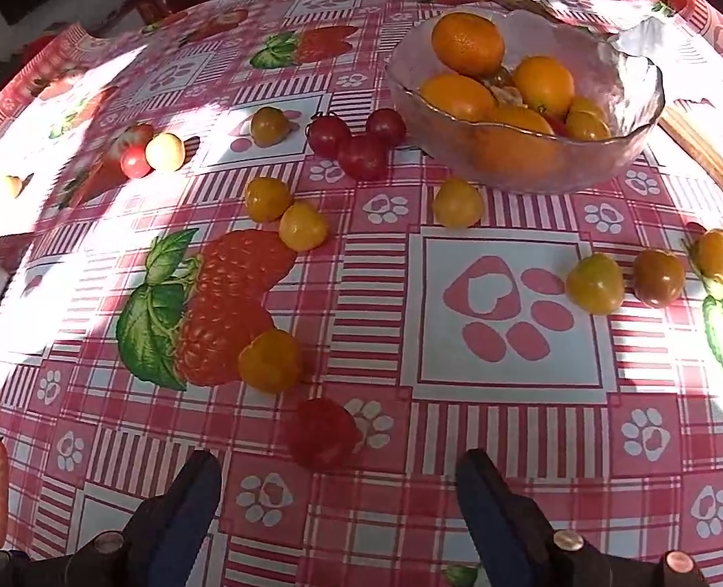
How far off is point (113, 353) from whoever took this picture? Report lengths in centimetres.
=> 16.5 centimetres from the camera.
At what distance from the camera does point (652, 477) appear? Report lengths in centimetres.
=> Roughly 10.4 centimetres.
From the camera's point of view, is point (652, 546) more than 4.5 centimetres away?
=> Yes.
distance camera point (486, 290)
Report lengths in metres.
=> 0.151 metres from the camera.
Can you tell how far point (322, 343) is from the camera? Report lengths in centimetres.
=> Looks like 15.0 centimetres.
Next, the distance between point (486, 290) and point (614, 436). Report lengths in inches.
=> Roughly 2.7 inches in a straight line.
